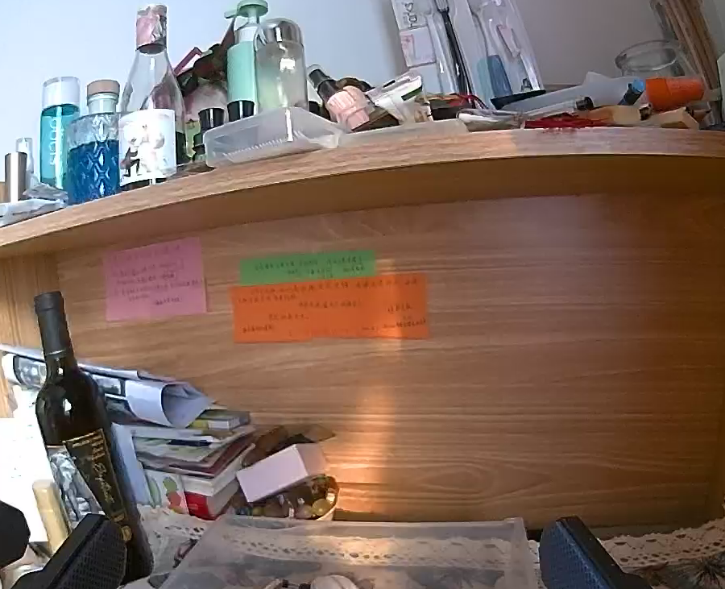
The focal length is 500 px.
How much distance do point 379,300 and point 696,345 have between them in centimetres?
32.0

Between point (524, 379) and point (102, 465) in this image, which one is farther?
point (524, 379)

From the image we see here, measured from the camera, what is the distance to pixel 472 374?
0.466 meters

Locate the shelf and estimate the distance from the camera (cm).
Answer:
(424, 161), 25.2 cm

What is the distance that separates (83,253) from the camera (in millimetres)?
551

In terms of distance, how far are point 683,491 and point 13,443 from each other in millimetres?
713

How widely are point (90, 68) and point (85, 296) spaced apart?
0.990 feet

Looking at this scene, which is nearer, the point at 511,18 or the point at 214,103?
the point at 511,18

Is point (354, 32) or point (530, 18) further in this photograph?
point (354, 32)

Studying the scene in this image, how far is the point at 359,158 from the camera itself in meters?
0.257

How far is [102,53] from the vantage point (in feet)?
1.726

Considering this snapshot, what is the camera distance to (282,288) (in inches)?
19.72

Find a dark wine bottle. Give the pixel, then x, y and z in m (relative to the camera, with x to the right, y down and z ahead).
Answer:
(78, 431), at (-0.243, 0.109, 0.363)

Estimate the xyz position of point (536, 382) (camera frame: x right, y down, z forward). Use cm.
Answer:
(16.8, 7.9, 45.2)

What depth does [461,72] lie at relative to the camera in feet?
1.333

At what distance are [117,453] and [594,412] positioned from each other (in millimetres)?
458

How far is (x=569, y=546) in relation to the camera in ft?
0.290

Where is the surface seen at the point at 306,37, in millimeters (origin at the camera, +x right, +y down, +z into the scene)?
(-55, -283, 490)

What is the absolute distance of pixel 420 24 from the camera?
1.333 ft
